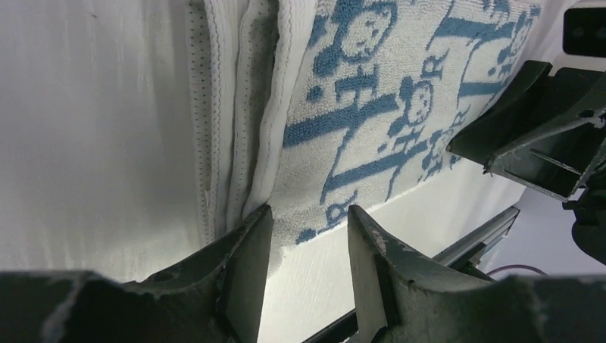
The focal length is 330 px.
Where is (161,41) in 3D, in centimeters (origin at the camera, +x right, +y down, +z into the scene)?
(-4.1, -3.8, 9.5)

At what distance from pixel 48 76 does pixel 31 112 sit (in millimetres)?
10

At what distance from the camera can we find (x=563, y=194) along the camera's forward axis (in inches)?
9.42

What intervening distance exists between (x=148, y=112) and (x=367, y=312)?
0.290 ft

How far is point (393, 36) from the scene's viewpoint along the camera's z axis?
142 millimetres

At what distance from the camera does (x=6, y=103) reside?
7.9 centimetres

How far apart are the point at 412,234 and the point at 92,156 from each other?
275mm

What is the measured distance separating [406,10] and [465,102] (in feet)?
0.393

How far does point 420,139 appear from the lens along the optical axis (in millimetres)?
214

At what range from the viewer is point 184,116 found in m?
0.109

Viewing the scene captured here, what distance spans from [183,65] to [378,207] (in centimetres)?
16.8

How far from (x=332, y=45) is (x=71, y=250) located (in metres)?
0.112

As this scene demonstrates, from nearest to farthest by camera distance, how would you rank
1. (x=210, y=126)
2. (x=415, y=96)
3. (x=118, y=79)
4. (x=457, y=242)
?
(x=118, y=79), (x=210, y=126), (x=415, y=96), (x=457, y=242)

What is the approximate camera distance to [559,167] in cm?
24.2

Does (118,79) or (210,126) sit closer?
(118,79)

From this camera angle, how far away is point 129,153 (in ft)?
0.337

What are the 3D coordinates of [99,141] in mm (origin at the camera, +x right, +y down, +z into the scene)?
(-59, -9, 96)

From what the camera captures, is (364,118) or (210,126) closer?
(210,126)

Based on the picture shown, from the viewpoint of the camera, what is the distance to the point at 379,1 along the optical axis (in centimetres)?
12.5

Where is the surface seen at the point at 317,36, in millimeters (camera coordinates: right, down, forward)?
(5, -48, 115)

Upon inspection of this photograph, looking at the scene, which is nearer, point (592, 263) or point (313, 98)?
point (313, 98)

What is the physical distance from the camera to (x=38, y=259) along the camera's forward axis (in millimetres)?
100

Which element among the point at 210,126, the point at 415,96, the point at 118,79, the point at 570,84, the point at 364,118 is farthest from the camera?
the point at 570,84
